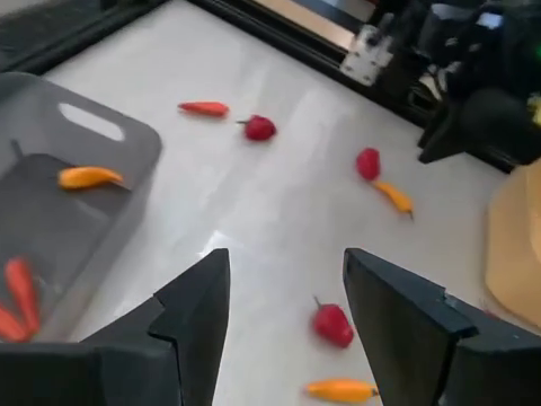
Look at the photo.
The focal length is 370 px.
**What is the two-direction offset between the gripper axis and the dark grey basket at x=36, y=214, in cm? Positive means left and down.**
[+19.2, +5.5]

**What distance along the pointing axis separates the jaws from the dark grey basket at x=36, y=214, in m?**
0.187

